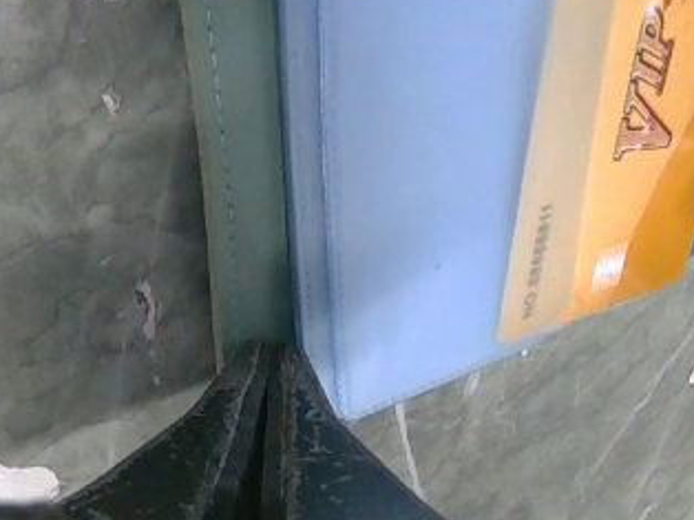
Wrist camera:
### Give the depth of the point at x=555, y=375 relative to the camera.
It's about 20.1 cm away.

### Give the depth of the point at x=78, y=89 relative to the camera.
It's about 11.7 cm away.

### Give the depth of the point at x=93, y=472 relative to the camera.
It's about 14.7 cm away.

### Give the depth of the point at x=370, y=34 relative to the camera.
It's about 12.4 cm away.

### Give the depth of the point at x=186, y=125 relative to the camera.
It's about 12.7 cm away.

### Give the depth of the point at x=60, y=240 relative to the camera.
It's about 12.5 cm away.

